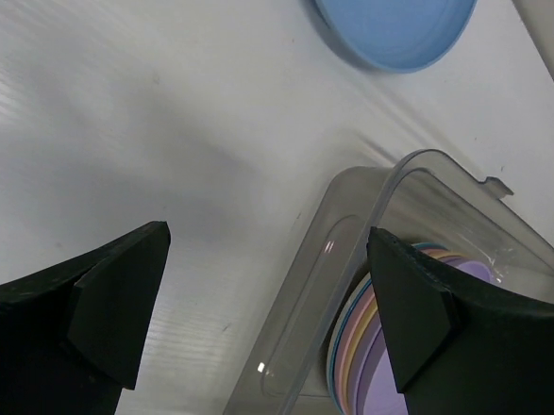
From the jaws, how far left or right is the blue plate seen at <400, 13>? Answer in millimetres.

About 106 mm to the right, I think.

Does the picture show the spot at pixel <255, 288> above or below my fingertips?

The spot at pixel <255, 288> appears below the fingertips in the picture.

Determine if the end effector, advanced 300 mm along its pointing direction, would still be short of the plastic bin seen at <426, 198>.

No.

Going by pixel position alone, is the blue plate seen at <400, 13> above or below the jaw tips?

In the image, the blue plate seen at <400, 13> is above the jaw tips.

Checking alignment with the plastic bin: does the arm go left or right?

Should be right.

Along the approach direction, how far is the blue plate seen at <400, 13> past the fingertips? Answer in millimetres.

It's 233 mm.

